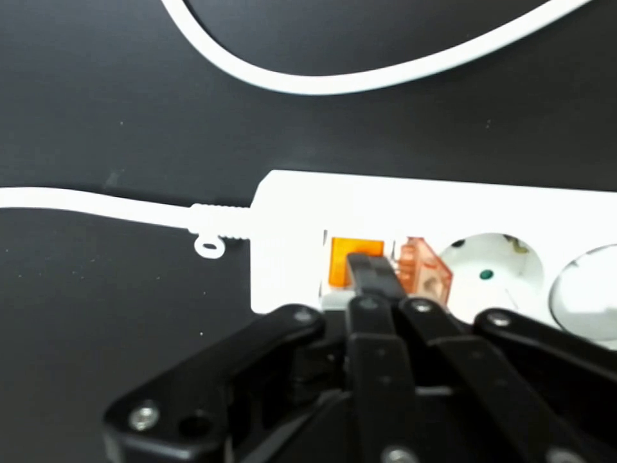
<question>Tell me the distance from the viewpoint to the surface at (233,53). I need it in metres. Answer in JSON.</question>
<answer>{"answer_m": 0.182}</answer>
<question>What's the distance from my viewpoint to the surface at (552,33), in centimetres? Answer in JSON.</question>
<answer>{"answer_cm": 17.2}</answer>
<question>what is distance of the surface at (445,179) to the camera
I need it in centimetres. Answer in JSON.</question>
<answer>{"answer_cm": 19.7}</answer>
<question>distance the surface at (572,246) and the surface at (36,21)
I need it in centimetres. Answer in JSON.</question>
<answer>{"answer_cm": 22.0}</answer>
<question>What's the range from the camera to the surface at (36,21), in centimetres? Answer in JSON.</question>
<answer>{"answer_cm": 18.3}</answer>
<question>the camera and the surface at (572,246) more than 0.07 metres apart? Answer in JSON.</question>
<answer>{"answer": true}</answer>
